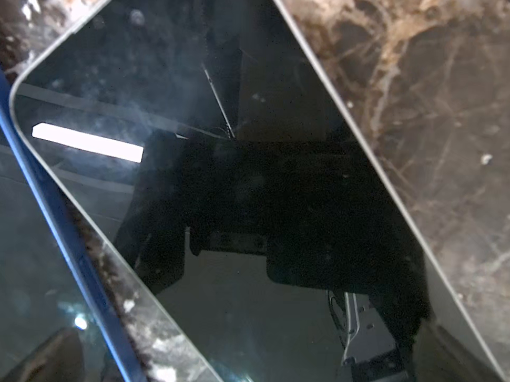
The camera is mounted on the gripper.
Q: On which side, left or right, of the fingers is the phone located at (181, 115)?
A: left
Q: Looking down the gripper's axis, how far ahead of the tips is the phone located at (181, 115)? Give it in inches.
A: around 0.7 inches
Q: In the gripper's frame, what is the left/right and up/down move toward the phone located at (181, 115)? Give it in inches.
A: left: 0.6 inches, up: 2.1 inches
